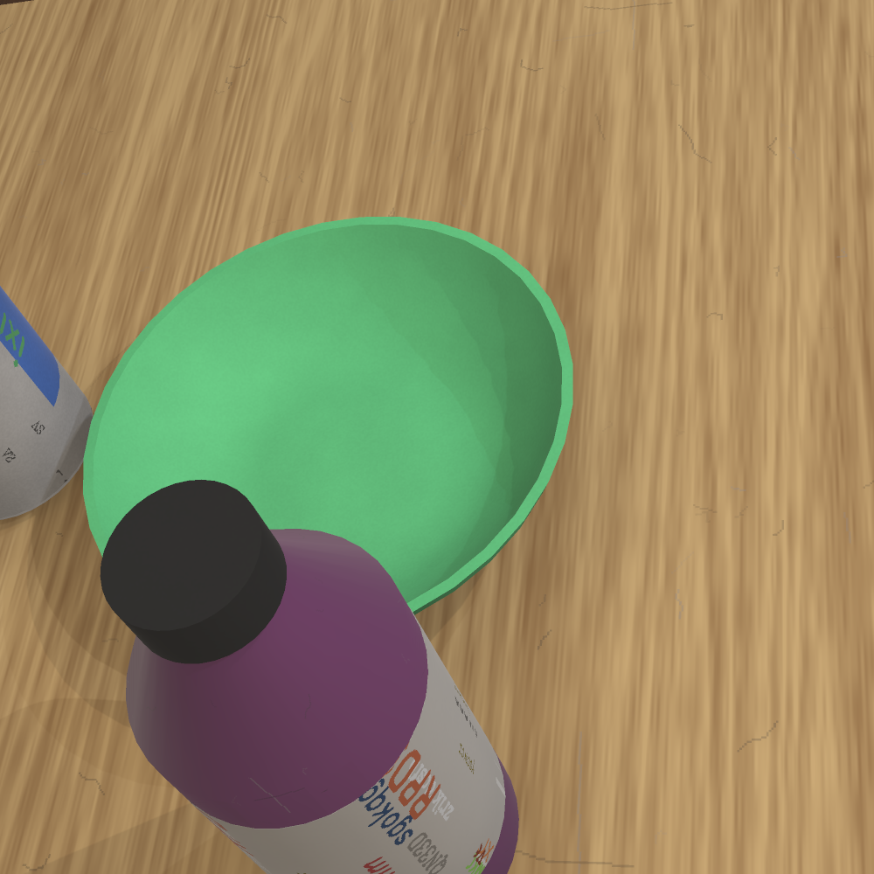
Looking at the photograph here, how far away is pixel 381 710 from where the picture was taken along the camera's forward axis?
0.951 ft

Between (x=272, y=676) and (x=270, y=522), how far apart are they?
0.16 meters

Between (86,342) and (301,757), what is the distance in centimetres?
25.2

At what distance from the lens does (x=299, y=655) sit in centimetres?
28.0

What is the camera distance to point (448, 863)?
0.34 metres

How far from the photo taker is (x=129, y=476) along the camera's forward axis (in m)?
0.44

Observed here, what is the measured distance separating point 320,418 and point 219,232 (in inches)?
3.72

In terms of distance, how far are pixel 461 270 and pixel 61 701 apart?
16.5 centimetres

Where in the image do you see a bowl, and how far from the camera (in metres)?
(350, 396), 0.456 metres

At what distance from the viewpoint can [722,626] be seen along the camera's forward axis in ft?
1.28

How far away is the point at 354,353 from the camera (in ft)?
1.52

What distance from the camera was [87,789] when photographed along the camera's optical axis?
1.349ft

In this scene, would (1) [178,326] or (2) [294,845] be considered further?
(1) [178,326]

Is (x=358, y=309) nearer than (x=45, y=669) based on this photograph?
No

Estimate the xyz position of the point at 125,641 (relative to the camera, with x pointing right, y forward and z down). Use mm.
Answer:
(-87, 434, 57)

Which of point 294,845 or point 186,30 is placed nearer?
point 294,845

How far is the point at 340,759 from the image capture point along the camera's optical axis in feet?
0.94

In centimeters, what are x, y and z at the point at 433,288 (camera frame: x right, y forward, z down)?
(-0.1, 45.4, -4.3)
